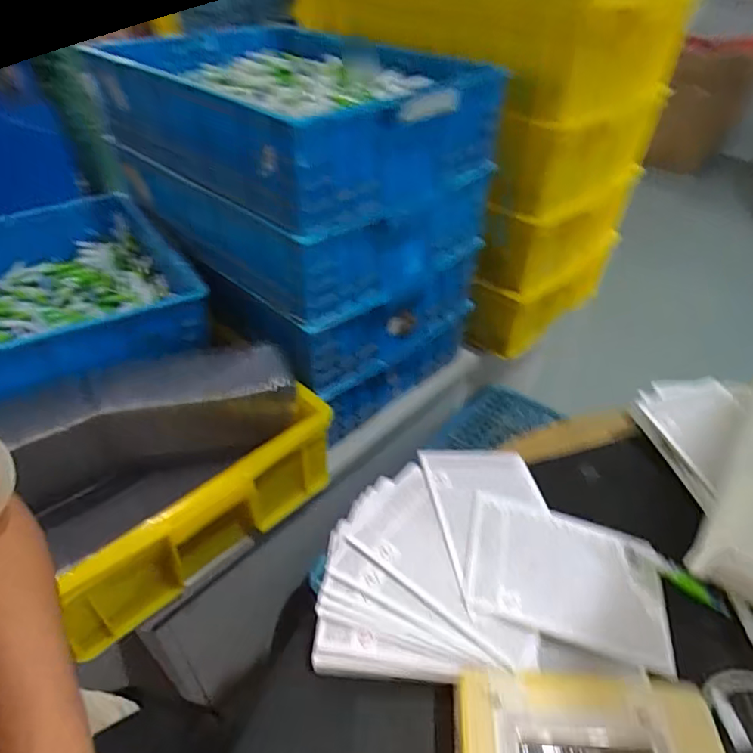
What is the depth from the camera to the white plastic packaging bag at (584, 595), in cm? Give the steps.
Edge pixels: (475, 496), (675, 676)
Physical size parallel to the image plane ≈ 23.0 cm
Size in the image = √((675 − 475)² + (676 − 496)²) = 269 px
Focal length ≈ 530 px
Depth = focal length × physical size / size in the image = 530 × 23.0 / 269 = 45.3 cm
